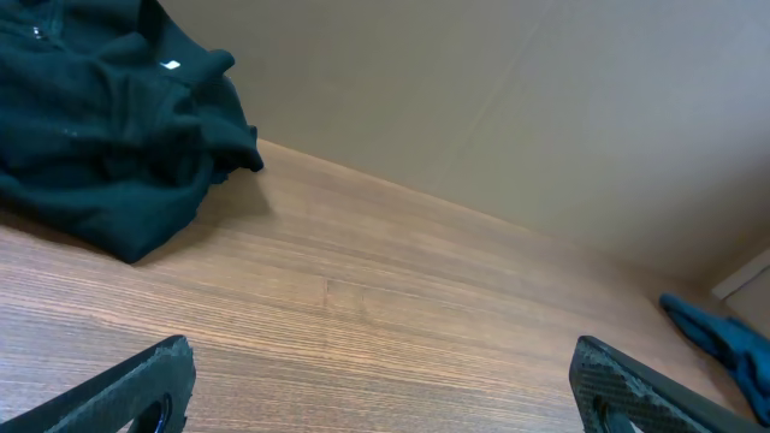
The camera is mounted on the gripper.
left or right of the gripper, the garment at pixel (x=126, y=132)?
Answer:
Left.
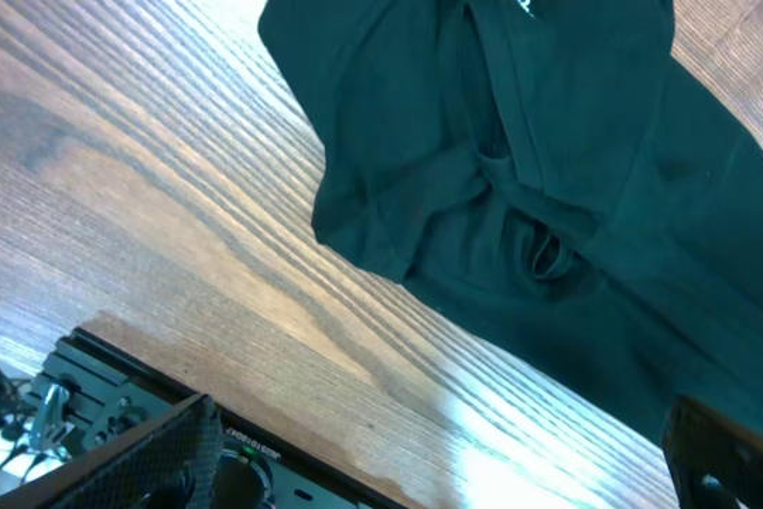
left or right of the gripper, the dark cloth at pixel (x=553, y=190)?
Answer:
Right.
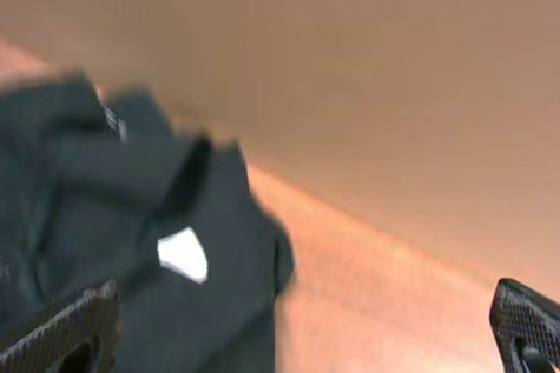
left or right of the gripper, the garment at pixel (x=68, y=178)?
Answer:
Left.
